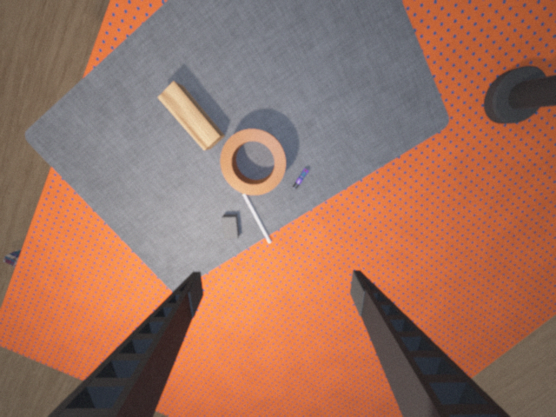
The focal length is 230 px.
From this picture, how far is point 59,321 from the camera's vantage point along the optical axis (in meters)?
0.579

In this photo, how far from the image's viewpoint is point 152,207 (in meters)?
0.480

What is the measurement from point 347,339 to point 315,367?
12.6 centimetres

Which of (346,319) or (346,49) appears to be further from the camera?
(346,319)

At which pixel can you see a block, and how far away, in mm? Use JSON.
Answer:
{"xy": [230, 226], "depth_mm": 470}

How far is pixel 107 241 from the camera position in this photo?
0.507 meters

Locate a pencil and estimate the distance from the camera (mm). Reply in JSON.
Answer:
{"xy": [256, 217], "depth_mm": 477}

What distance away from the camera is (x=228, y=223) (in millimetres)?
469

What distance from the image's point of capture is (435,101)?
41.2 cm

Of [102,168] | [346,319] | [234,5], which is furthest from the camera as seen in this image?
[346,319]

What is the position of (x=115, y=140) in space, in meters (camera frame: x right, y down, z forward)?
(-0.311, -0.130, 0.438)

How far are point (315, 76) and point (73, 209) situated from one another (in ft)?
1.825

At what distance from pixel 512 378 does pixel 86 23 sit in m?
3.667

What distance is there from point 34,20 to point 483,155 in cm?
189.8

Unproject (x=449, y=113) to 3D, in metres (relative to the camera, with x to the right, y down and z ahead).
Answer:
(0.313, -0.174, 0.419)

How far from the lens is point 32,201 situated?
55.31 inches

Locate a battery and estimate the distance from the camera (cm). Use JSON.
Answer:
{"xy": [301, 178], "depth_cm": 44.7}

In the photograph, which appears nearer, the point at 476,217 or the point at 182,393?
the point at 476,217

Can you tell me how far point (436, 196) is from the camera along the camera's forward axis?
18.45 inches

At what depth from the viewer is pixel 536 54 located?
38.9cm
